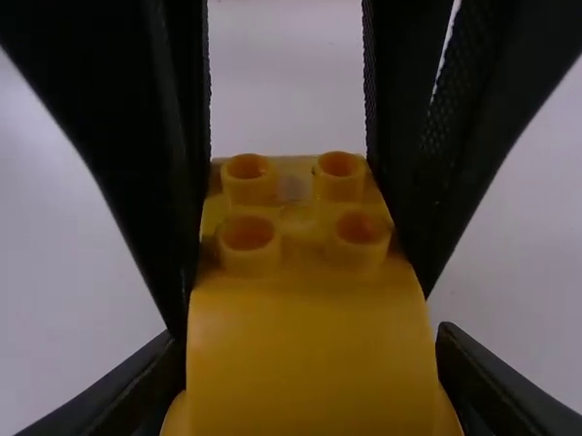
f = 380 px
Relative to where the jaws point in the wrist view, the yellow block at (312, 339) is 3 cm up.
